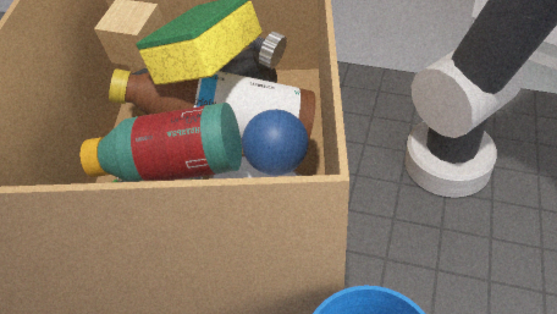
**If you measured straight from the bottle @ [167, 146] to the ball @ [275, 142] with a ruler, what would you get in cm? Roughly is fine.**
I'd say 9 cm.

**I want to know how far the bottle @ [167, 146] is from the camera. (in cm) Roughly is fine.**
Roughly 39 cm.

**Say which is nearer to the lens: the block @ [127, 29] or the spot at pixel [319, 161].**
It's the block @ [127, 29].

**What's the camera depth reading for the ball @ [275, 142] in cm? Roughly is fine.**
43 cm or so.

